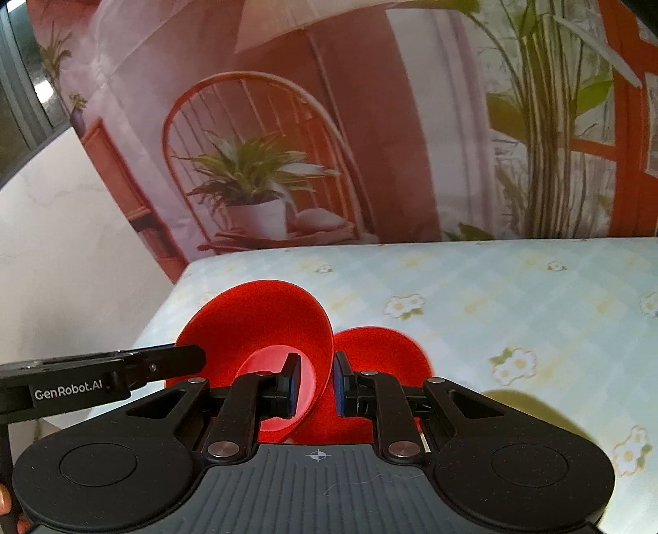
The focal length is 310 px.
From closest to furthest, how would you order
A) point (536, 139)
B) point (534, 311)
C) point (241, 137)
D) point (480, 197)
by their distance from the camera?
point (534, 311) < point (536, 139) < point (480, 197) < point (241, 137)

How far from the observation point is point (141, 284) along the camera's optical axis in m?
0.925

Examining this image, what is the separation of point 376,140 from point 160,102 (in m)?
0.399

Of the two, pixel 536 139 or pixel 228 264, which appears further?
pixel 228 264

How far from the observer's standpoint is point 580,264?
268mm

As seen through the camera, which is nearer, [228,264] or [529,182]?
[529,182]

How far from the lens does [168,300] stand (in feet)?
1.694

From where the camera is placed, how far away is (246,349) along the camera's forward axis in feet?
0.662

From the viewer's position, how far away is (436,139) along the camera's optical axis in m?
0.350

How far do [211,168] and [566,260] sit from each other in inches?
23.03

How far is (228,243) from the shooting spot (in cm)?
66.4

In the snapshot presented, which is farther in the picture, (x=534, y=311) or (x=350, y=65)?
(x=350, y=65)

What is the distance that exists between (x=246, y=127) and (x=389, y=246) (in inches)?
11.46

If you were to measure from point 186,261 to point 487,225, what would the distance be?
0.726 metres

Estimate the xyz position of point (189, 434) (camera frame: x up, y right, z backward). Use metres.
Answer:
(-0.036, -0.032, -0.065)

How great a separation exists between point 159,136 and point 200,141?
0.370 ft

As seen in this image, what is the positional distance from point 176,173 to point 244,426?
630mm

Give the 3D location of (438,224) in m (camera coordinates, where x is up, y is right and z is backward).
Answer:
(0.098, 0.182, -0.447)

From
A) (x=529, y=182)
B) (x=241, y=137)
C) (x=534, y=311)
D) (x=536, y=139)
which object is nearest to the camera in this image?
(x=534, y=311)

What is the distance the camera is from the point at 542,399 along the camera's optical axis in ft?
0.631

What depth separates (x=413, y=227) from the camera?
0.469 metres

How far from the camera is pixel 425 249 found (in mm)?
394

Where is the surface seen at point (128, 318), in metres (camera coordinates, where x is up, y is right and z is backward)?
(-0.107, -0.674, -0.927)
